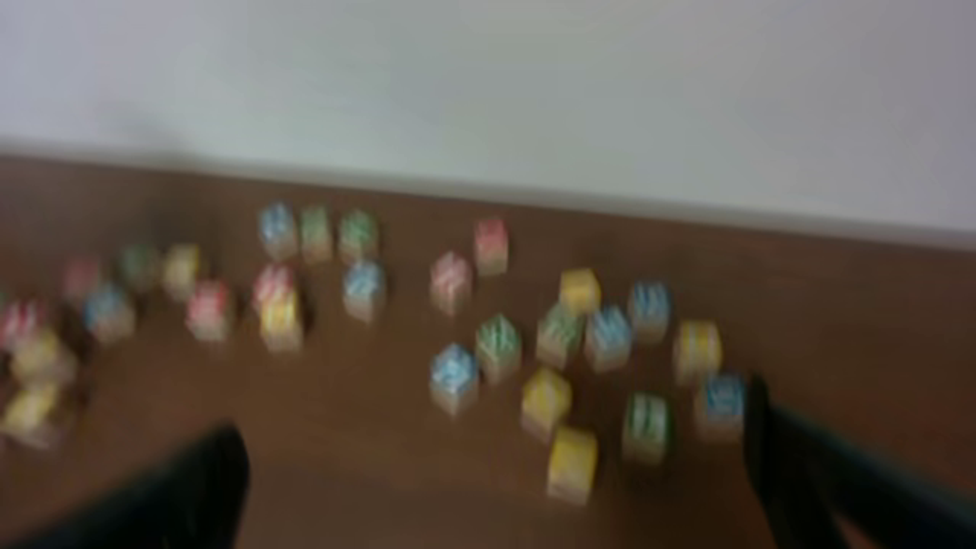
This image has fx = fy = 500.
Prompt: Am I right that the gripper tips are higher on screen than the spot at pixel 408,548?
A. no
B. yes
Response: B

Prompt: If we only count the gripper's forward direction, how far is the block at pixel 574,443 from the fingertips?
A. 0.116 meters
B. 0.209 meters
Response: B

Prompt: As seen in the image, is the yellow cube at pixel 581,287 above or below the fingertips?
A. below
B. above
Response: B

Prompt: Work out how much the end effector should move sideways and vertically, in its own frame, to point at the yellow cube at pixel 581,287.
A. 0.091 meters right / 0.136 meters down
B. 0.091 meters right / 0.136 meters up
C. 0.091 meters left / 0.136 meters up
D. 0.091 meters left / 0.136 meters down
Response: A

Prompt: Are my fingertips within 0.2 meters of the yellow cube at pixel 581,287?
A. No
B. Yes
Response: A

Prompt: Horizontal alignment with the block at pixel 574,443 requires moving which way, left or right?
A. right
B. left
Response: A

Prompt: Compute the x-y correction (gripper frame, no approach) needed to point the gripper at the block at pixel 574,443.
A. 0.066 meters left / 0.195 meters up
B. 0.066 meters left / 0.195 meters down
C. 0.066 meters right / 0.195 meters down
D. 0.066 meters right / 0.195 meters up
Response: C

